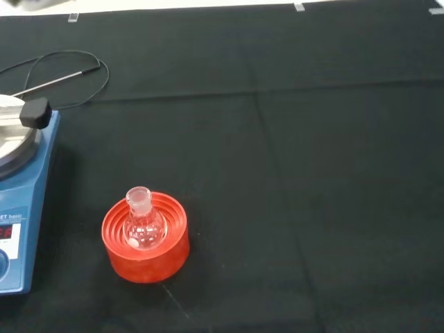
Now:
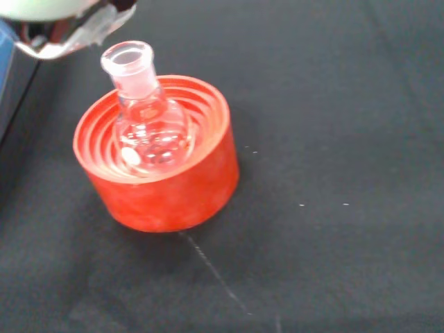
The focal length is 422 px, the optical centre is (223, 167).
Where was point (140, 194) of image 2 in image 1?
[140, 264]
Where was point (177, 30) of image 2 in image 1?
[147, 143]
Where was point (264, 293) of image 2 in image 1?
[203, 314]
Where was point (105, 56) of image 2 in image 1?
[126, 195]
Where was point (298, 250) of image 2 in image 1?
[220, 292]
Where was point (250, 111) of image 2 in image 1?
[195, 206]
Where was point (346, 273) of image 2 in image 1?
[243, 303]
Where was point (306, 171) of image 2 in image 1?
[226, 246]
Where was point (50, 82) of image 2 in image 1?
[65, 179]
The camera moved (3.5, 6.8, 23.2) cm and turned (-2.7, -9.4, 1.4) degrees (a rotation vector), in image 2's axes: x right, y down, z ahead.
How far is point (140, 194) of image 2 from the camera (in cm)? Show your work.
Match in image 1: (140, 264)
Lens distortion: small
Corrected for the turn = (140, 264) rotated by (2.7, 9.4, -1.4) degrees = (213, 243)
Disparity in x = 213 - 140 = 73 px
Pixels from centre = 213 - 223 = -10 px
Depth = (focal length × move right - pixels from centre × move ahead) / disparity = (422 × 3.5 - (-10) × 23.2) / 73 = (1477 - (-232)) / 73 = 1709 / 73 = 23.4 cm
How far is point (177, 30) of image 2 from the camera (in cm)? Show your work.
Match in image 1: (147, 143)
Lens distortion: small
Corrected for the turn = (147, 143) rotated by (2.7, 9.4, -1.4) degrees = (216, 124)
Disparity in y = 124 - 30 = 94 px
Pixels from centre = 124 - 167 = -43 px
Depth = (focal length × move down - pixels from centre × move ahead) / disparity = (422 × 6.8 - (-43) × 23.2) / 94 = (2869.6 - (-997.6)) / 94 = 3867.2 / 94 = 41.1 cm
